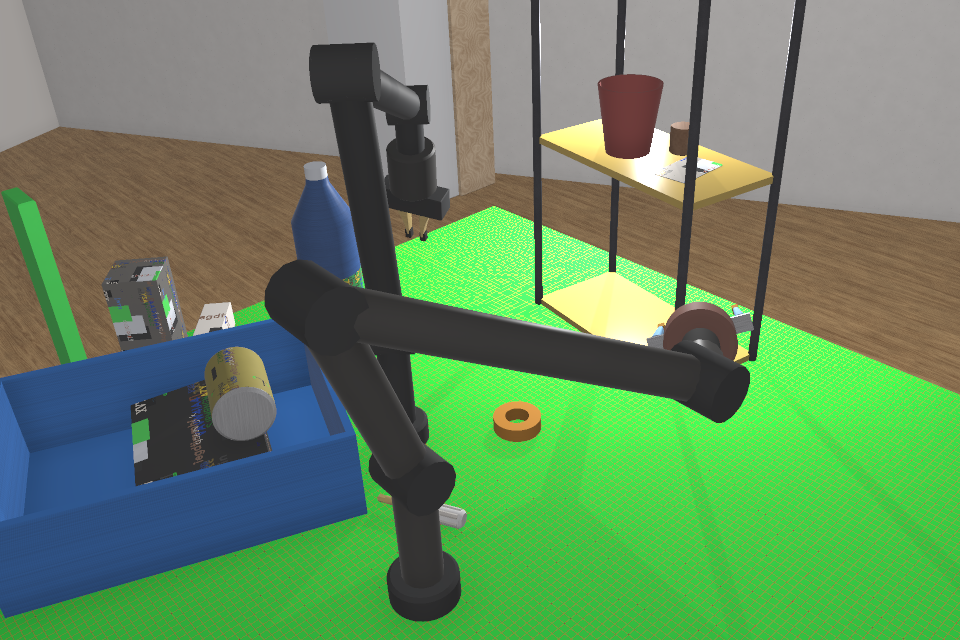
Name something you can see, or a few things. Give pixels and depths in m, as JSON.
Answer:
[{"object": "card", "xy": [679, 169], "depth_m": 1.181}, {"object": "cylinder", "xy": [679, 138], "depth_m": 1.213}]

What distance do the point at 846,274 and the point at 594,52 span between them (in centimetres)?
139.8

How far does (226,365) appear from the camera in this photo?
1072 mm

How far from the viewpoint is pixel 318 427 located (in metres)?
1.203

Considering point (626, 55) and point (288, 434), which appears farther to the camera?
point (626, 55)

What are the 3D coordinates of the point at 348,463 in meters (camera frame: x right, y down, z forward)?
(-0.151, 0.164, 1.013)

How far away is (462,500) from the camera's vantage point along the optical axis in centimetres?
107.1

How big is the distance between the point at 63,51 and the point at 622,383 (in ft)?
16.320

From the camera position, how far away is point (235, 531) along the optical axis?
1.001 metres

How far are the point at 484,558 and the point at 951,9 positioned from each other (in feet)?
10.233

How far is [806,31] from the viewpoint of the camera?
341.8 centimetres

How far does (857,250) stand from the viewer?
3.393 meters

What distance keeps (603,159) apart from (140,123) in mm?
4313

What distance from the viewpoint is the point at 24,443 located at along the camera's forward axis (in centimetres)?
116.7

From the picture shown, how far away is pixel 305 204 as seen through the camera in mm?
1200

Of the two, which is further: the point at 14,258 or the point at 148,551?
the point at 14,258

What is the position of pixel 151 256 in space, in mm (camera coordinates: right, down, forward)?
(-1346, -260, 3625)

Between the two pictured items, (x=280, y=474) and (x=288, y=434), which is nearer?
(x=280, y=474)
